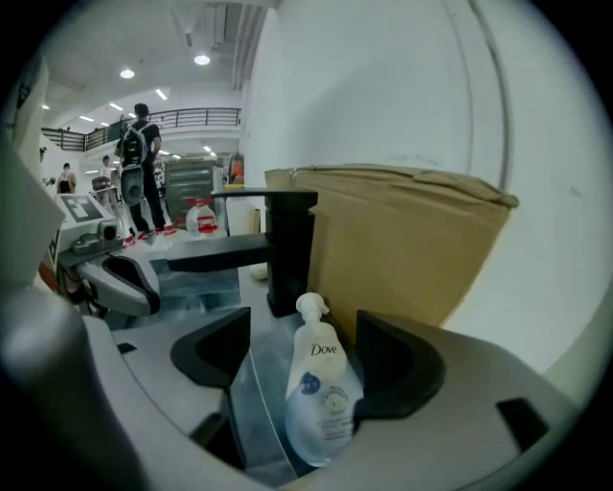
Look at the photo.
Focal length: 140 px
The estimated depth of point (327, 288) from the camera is 20.4 cm.
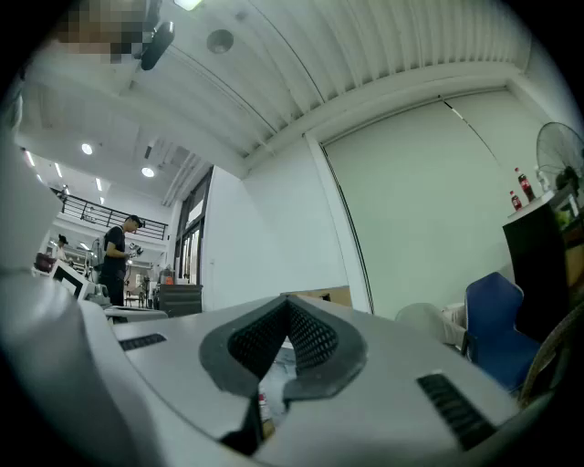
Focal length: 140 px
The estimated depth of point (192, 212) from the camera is 390.6 cm.
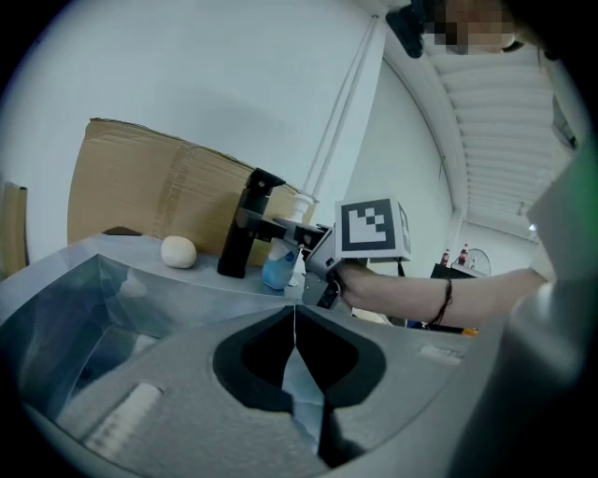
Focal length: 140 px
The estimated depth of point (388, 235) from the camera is 11.6 cm.
